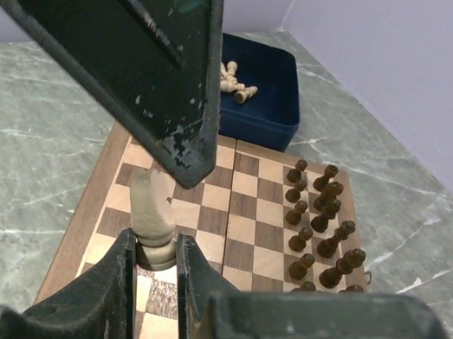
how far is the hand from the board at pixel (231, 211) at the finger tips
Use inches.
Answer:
9.5 in.
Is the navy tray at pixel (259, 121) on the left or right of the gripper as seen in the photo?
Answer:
Right.
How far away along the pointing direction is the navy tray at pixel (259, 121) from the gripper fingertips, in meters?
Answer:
0.265 m.
